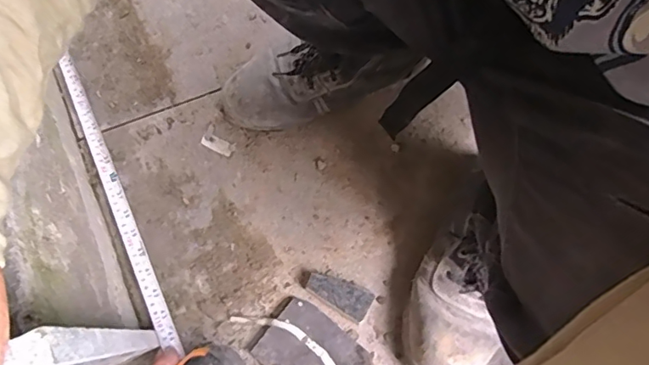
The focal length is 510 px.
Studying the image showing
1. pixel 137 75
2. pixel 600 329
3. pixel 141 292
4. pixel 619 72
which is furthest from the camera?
pixel 137 75

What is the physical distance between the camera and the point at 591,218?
0.834 ft

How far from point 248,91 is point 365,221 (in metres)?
0.222

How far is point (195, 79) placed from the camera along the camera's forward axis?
2.201 ft

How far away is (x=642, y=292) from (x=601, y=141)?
12.0 cm

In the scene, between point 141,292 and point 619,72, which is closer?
point 619,72

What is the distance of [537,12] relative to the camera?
326mm

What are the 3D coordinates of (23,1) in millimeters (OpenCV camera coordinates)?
(-133, -80, 200)

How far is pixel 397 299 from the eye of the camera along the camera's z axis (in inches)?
25.28

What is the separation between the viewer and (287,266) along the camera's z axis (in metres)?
0.627

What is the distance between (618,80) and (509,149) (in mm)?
90

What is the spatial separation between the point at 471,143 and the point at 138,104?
0.450 m

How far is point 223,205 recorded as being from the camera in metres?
0.630

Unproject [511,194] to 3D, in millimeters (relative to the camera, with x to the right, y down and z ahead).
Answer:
(107, 6, 320)

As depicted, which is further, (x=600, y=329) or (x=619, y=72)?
(x=619, y=72)

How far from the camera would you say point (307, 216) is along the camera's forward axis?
64.8cm

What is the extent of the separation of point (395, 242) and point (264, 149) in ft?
0.664

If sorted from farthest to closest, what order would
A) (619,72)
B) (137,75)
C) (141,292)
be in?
(137,75) > (141,292) > (619,72)

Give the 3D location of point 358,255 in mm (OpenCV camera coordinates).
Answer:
(36, 89, 649)

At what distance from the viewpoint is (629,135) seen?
0.296 meters

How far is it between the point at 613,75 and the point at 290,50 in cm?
42.6

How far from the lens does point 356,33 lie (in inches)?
20.34

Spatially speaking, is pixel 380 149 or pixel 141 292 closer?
pixel 141 292
